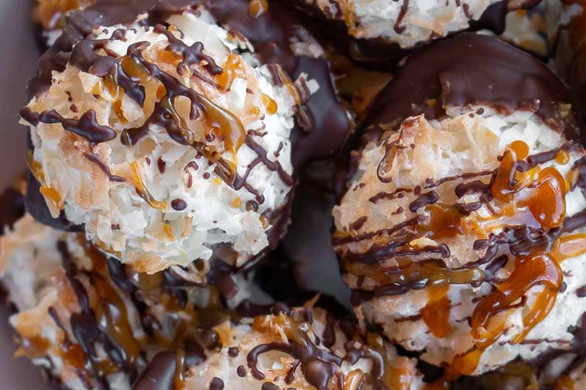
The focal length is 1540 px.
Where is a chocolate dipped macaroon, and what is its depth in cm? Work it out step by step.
Location: (477, 211)
Endpoints: (458, 36), (492, 367)
Apparent size = sqrt((492 - 458)^2 + (367 - 36)^2) = 333 px
True size: about 4.9 cm
Depth = focal length * true size / apparent size = 1540 * 4.9 / 333 = 22.7 cm
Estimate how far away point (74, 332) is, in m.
0.26
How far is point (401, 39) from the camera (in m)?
0.23
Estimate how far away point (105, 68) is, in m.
0.22
